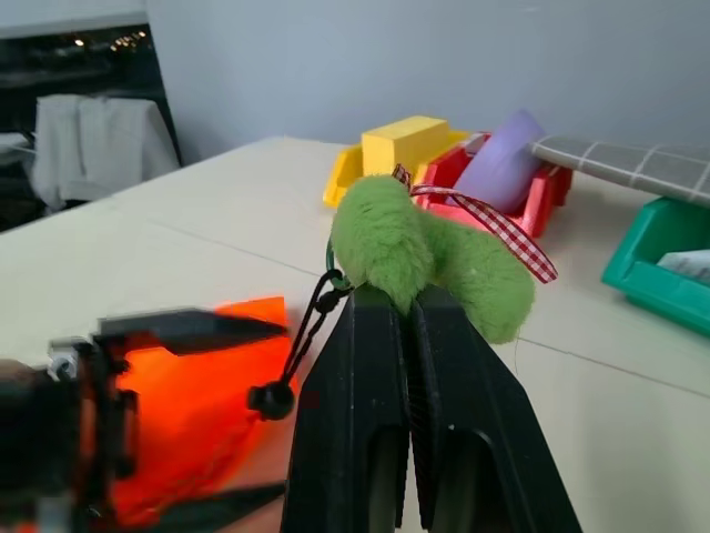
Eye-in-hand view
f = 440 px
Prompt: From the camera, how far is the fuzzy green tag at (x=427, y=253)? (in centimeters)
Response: Estimated at 9.8 centimeters.

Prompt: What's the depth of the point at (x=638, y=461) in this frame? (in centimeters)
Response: About 22.9 centimeters from the camera.

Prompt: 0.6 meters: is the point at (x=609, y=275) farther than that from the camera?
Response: Nope.

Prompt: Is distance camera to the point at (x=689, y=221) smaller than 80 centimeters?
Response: Yep.

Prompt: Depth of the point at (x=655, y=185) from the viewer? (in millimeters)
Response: Depth: 327 millimeters.

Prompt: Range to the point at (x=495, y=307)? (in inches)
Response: Looks like 4.4 inches.

